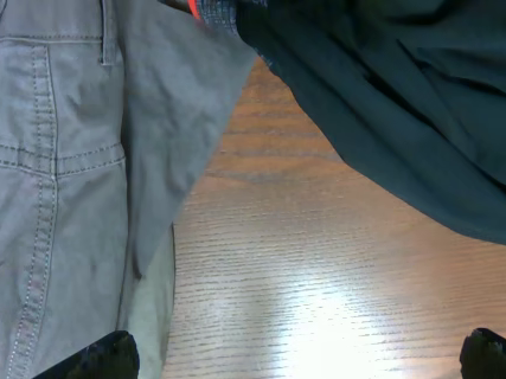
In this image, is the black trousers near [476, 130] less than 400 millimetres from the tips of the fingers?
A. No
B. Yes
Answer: B
